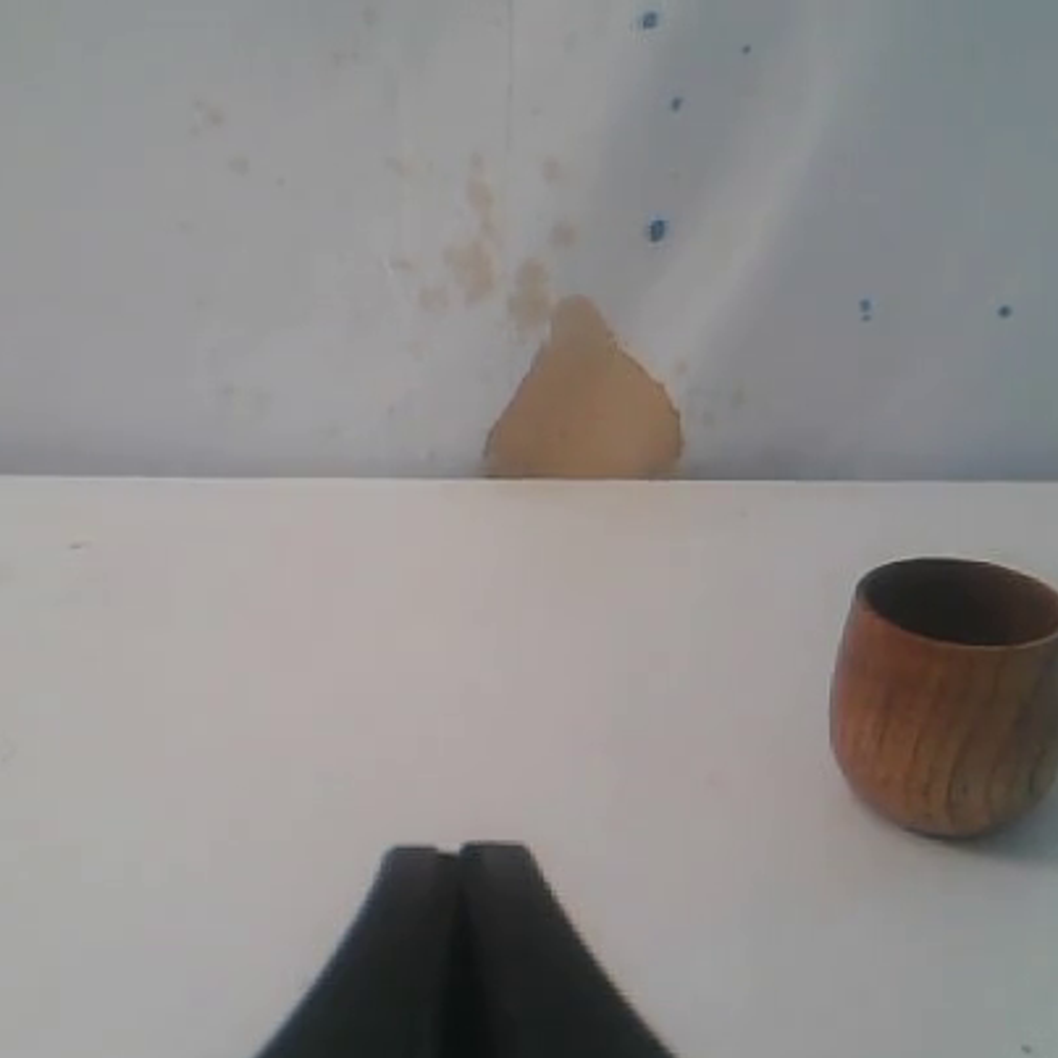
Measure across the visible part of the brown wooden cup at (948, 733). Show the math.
Physical size ~ 8.2 cm
Opposite edges: (943, 838), (958, 561)
Apparent size = sqrt((958 - 943)**2 + (838 - 561)**2) = 277 px
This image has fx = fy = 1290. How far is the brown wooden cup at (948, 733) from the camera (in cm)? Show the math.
Depth = focal length * physical size / apparent size = 1290 * 8.2 / 277 = 38.2 cm
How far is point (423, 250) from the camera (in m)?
0.625
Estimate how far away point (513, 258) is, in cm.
62.3
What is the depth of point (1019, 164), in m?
0.584
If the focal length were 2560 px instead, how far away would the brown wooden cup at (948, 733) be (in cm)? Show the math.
Depth = focal length * physical size / apparent size = 2560 * 8.2 / 277 = 75.8 cm
